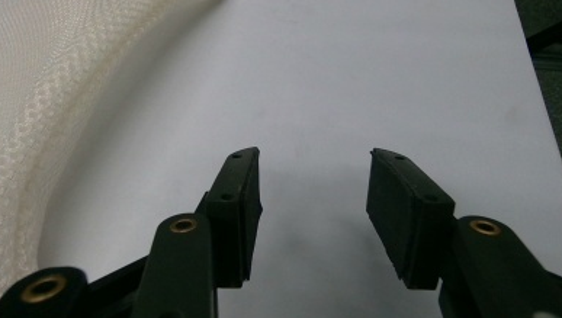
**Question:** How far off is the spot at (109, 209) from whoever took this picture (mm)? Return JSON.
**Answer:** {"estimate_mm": 137}

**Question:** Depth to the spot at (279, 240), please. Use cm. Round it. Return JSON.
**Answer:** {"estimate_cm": 12}

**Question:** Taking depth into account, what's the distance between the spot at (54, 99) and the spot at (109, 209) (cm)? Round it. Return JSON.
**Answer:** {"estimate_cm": 8}

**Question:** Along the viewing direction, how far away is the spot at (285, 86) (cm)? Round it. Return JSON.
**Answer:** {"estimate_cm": 17}

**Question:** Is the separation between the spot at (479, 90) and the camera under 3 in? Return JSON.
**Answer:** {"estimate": false}

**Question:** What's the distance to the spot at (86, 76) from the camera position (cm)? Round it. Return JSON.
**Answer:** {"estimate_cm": 19}

